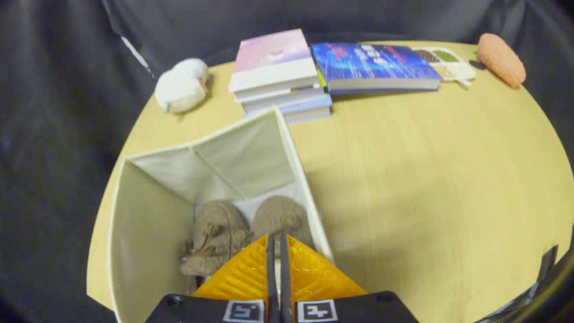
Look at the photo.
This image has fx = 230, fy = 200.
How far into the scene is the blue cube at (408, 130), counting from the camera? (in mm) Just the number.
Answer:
not in view
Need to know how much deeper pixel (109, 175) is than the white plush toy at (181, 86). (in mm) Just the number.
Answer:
113
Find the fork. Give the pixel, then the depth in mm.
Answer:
not found
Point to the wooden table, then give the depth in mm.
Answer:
(441, 188), 293 mm
